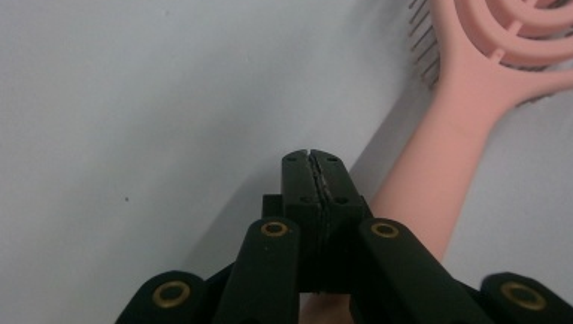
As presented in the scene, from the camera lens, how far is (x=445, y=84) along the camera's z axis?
10.5 centimetres

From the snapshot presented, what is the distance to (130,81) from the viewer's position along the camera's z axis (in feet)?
0.441

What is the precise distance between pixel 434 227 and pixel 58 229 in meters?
0.132

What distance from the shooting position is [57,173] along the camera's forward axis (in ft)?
0.416

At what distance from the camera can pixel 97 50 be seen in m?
0.138

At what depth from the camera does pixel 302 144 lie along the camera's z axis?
0.126 metres

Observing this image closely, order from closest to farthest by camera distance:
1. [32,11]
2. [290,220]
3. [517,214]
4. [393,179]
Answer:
[290,220]
[393,179]
[517,214]
[32,11]

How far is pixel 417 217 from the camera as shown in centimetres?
8.7

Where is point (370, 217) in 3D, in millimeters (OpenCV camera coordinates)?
(21, 14, 81)

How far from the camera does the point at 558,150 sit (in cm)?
12.1

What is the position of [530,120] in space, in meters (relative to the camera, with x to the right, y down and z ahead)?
(0.093, -0.016, 0.124)

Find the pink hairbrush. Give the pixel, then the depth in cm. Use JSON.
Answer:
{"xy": [442, 163], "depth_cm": 10.0}

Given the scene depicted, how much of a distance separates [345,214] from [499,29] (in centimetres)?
8.1

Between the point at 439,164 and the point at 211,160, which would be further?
the point at 211,160

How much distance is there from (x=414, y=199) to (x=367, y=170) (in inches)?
1.15

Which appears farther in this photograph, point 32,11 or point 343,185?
point 32,11

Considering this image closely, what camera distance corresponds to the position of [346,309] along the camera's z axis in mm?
79

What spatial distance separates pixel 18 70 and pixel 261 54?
10.7 centimetres
